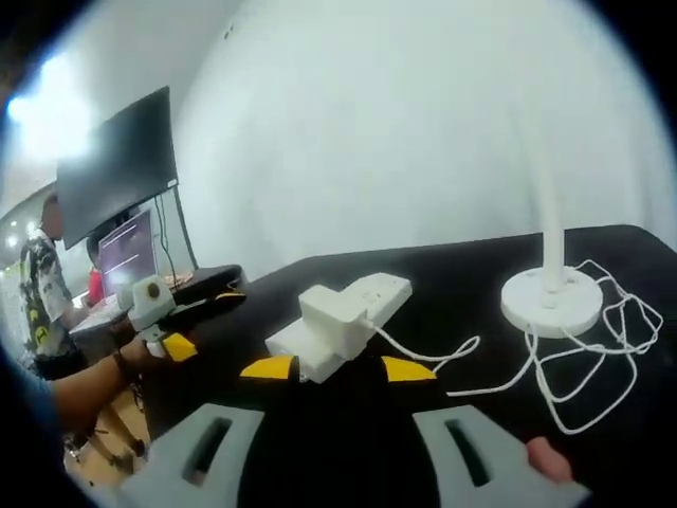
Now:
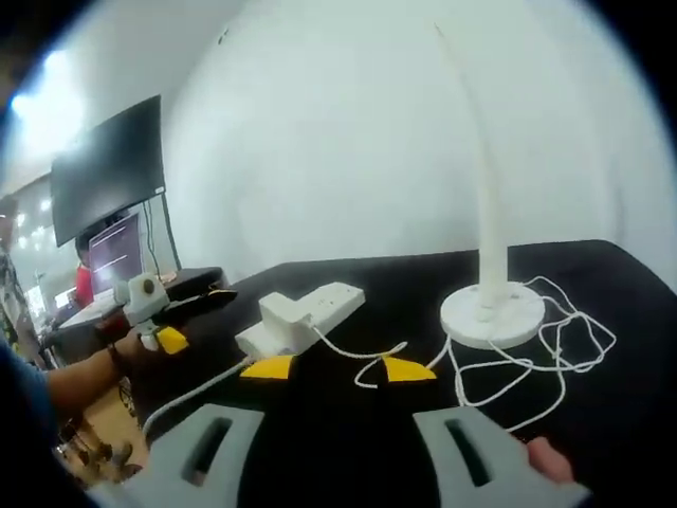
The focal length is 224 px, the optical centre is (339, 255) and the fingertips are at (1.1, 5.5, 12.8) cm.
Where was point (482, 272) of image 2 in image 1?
[546, 256]
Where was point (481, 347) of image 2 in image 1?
[554, 336]
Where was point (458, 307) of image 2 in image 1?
[520, 294]
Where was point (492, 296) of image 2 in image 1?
[557, 281]
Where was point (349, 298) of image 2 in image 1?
[397, 290]
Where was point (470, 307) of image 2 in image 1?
[533, 293]
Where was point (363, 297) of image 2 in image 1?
[410, 289]
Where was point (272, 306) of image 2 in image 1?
[312, 301]
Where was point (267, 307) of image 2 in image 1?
[307, 303]
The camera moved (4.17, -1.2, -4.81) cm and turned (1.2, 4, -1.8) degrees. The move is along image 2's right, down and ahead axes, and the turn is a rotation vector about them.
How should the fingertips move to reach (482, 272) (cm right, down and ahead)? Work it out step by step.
Same point in image 1: (546, 256)
Lens distortion: too large to triangulate
Estimated depth ≈ 21.9 cm
Right of the camera ≈ 16.5 cm
Down from the camera ≈ 2.0 cm
From the fingertips = (right, down, depth) - fingertips = (16.5, 2.0, 21.9) - (1.1, 5.5, 12.8) = (15.4, -3.5, 9.1) cm
Between the fingers? no
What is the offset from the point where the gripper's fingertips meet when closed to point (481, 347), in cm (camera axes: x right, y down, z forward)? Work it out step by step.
Same point in image 1: (554, 336)
Lens distortion: too large to triangulate
Estimated depth ≈ 18.5 cm
Right of the camera ≈ 15.0 cm
Down from the camera ≈ 9.7 cm
From the fingertips = (right, down, depth) - fingertips = (15.0, 9.7, 18.5) - (1.1, 5.5, 12.8) = (13.9, 4.2, 5.7) cm
Between the fingers? no
